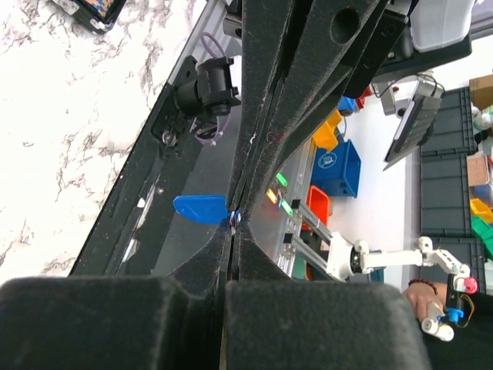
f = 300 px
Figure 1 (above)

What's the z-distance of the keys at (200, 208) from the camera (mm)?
Estimated at 152 millimetres.
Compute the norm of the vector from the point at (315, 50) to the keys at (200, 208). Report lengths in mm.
Looks like 90 millimetres.
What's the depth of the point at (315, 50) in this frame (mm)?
Roughly 95 millimetres from the viewpoint.
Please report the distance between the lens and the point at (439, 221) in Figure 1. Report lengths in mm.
The point at (439, 221) in Figure 1 sits about 2035 millimetres away.
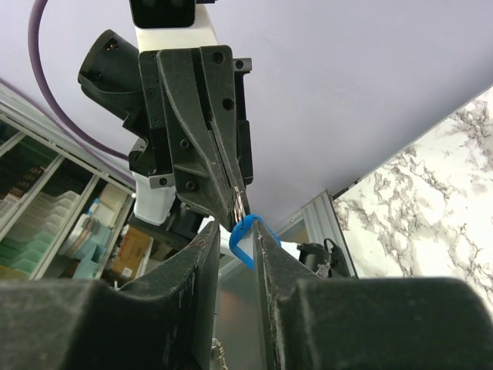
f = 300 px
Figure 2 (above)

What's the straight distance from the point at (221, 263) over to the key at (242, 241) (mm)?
Best guess: 956 millimetres.
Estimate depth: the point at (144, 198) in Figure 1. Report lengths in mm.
I'd estimate 512 millimetres.
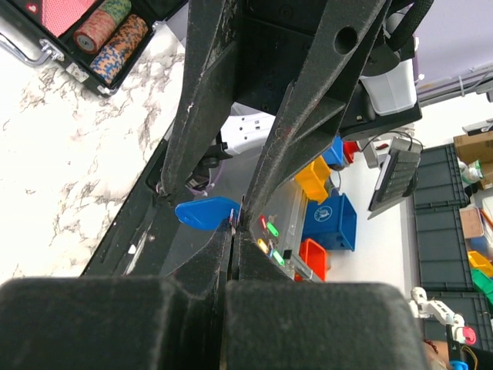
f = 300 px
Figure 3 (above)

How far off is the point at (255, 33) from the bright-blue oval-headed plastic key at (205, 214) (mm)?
~92 millimetres
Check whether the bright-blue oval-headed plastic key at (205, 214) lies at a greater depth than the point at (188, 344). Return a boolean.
true
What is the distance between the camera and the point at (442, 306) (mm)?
It's roughly 860 millimetres from the lens.
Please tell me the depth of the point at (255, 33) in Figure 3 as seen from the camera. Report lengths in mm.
About 146 millimetres from the camera.
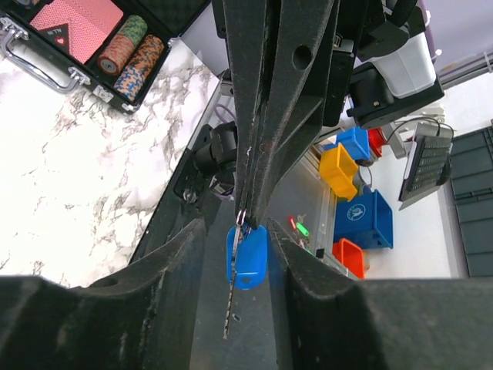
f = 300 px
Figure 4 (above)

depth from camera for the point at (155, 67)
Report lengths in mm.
Close to 598 millimetres.
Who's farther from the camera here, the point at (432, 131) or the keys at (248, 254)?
My answer is the point at (432, 131).
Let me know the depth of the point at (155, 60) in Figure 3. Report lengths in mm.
643 millimetres.
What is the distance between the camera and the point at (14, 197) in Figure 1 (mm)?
Looks like 365 millimetres.
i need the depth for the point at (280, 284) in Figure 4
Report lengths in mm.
Its depth is about 90 millimetres.
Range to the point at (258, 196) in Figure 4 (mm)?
Maybe 145 millimetres.
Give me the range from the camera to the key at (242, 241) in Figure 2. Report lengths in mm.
The camera is 153 millimetres from the key at (242, 241) in Figure 2.
